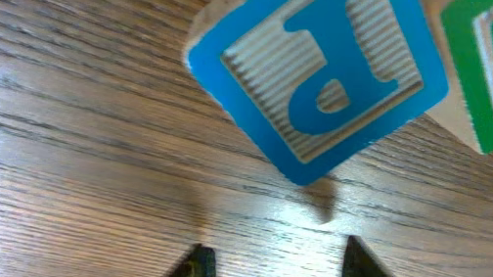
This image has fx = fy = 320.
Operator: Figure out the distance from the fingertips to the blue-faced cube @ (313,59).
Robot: 2.7 inches
